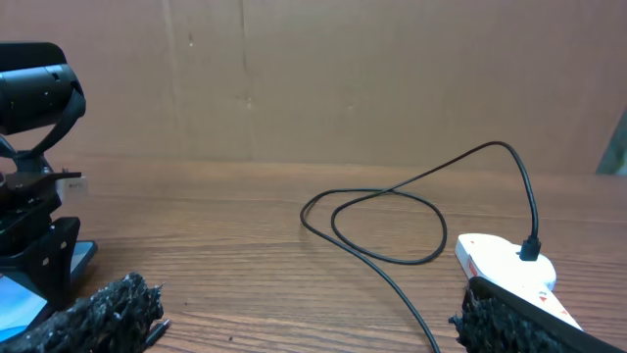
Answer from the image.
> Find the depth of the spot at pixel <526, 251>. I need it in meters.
0.319
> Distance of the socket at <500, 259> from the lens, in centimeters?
33.2
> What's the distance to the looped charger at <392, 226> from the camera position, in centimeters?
44.3
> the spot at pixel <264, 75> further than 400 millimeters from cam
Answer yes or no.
yes
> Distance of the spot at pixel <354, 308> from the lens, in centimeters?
31.6
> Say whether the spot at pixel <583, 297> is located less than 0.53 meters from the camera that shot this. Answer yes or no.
yes
